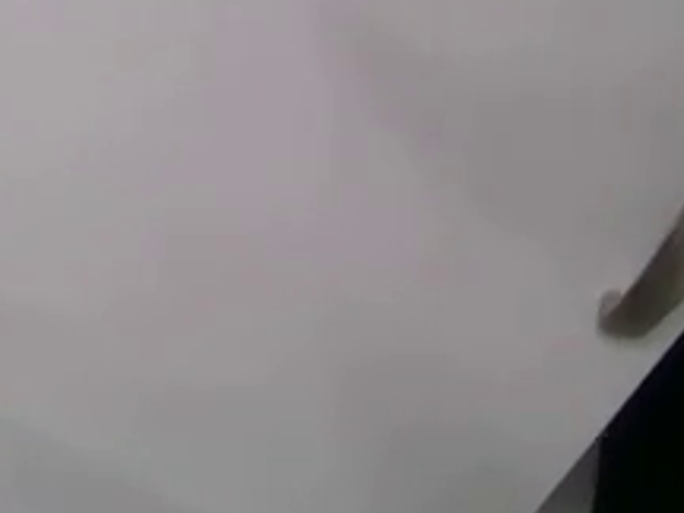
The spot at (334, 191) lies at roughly 31.4 cm from the camera.
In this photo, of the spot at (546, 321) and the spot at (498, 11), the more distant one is the spot at (546, 321).
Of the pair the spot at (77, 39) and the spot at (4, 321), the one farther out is the spot at (4, 321).
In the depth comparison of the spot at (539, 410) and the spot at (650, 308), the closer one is the spot at (650, 308).
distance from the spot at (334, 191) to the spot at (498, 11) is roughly 8.6 cm
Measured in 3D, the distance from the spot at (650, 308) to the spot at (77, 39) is 18.4 cm.
